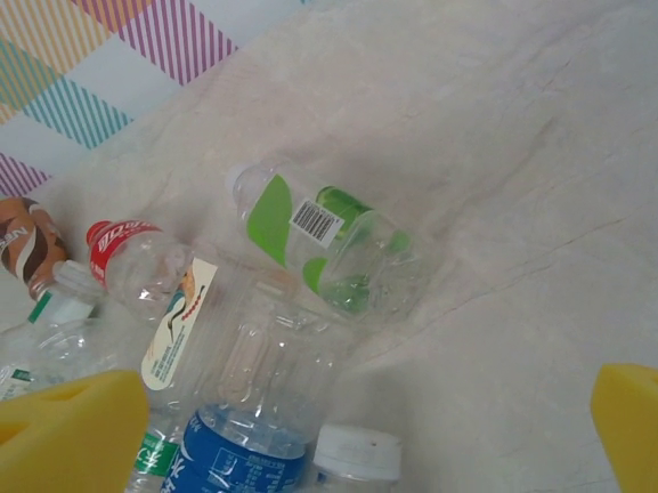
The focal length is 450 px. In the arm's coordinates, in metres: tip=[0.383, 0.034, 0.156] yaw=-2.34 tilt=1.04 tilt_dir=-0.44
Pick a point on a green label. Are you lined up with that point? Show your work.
Green label: pixel (269, 219)
Going straight down, the gripper lands at: (516, 429)
Offset right in the picture ≈ -0.108 m
Offset up in the picture ≈ 0.110 m
Picture right, in the arm's axes = (cos(yaw), sin(yaw)) = (cos(-2.34), sin(-2.34)) = (-0.696, -0.718)
Picture up, in the arm's axes = (-sin(yaw), cos(yaw)) = (0.718, -0.696)
Move = offset right × picture right + offset up × picture up = -0.108 × (-0.696, -0.718) + 0.110 × (0.718, -0.696) = (0.154, 0.001) m
Target = tip + move = (0.383, 0.034) + (0.154, 0.001) = (0.537, 0.035) m
Length of the move = √(0.154² + 0.001²) = 0.154 m
Lined up (within 0.02 m)? 0.154 ≥ 0.02, so no
